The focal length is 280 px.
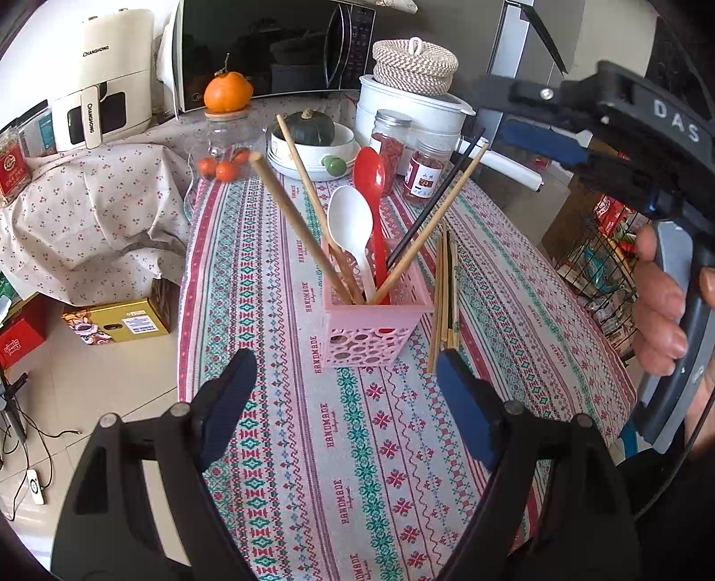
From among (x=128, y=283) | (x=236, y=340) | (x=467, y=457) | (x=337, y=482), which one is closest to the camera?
(x=337, y=482)

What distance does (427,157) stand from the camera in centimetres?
39.0

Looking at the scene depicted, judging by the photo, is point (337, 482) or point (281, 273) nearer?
point (337, 482)

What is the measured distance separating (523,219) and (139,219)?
1516 millimetres

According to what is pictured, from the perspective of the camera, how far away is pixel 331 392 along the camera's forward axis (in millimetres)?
235

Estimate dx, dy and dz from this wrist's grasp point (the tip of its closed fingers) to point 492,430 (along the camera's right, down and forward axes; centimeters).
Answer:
(4.3, 0.9, -6.7)

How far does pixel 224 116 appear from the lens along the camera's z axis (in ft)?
1.157

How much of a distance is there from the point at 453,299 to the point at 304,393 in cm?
20.7

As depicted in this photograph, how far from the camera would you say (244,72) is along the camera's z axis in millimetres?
391

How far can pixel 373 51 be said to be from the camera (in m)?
0.358

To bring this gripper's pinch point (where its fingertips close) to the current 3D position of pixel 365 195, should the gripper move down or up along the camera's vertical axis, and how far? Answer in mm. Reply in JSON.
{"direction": "up", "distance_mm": 103}

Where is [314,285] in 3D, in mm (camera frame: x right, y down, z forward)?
(-36, 5, 316)

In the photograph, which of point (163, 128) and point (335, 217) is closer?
point (335, 217)

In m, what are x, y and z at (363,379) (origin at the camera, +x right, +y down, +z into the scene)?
(0.017, 0.092, 0.248)

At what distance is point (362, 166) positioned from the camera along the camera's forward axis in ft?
0.673

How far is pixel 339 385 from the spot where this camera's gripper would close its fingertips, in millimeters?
126

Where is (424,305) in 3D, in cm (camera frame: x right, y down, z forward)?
(5.5, 1.7, 18.6)

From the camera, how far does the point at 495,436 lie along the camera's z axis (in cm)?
6.2

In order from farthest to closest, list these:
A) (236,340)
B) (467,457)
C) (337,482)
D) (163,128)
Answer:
(163,128) → (236,340) → (467,457) → (337,482)

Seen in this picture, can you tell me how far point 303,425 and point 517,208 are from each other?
1.485 m

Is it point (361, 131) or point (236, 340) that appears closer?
point (236, 340)

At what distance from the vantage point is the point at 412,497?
17.3 cm

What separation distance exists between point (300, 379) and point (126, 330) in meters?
0.528

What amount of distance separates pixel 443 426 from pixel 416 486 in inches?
2.53

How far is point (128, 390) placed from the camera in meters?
0.440

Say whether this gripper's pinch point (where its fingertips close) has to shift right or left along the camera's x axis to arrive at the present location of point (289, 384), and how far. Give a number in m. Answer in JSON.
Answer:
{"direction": "left", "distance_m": 0.050}

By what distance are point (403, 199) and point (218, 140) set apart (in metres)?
0.339
